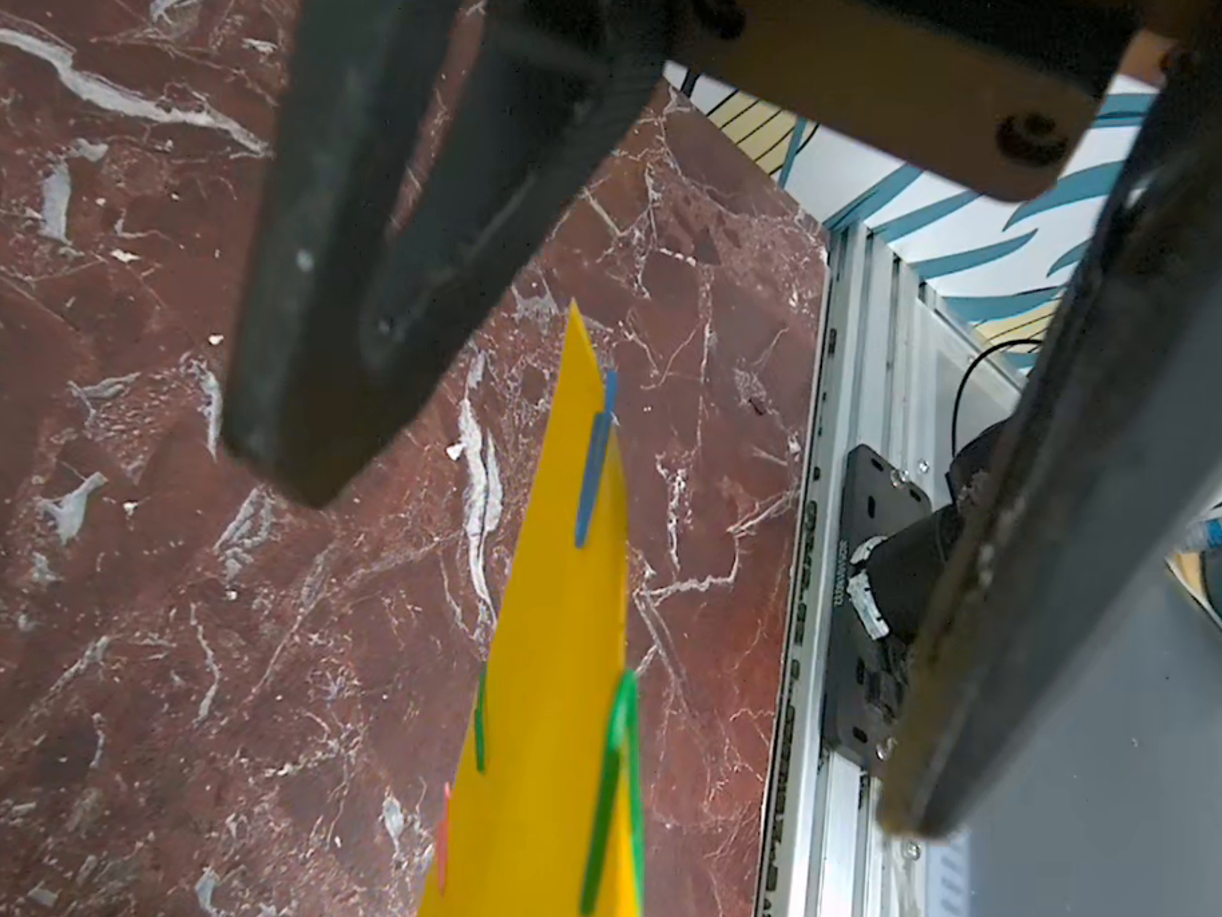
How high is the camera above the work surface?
approx. 30.3 centimeters
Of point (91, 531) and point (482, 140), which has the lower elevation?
point (91, 531)
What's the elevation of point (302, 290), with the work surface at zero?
approx. 24.8 centimeters
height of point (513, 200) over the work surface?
approx. 23.8 centimeters
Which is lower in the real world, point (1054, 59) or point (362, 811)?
point (362, 811)
